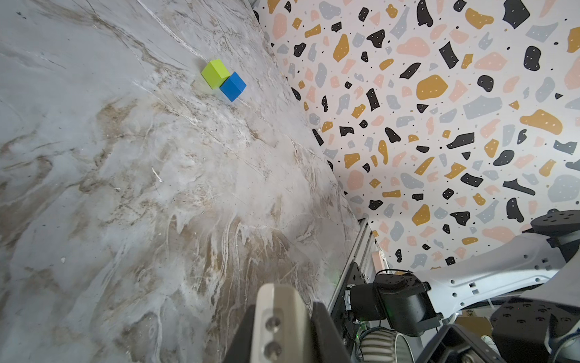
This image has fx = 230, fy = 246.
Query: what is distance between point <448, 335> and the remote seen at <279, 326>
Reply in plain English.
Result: Looks like 13.5 centimetres.
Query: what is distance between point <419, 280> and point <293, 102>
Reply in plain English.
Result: Looks like 48.8 centimetres.
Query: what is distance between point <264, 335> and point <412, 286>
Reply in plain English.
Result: Looks like 39.1 centimetres.
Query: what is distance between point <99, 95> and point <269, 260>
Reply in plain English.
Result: Looks like 28.5 centimetres.
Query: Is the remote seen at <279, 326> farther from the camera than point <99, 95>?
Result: No.
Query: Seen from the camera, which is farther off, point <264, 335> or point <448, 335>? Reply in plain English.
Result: Point <448, 335> is farther.
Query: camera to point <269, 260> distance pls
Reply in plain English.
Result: Point <269, 260> sits about 34.4 centimetres away.
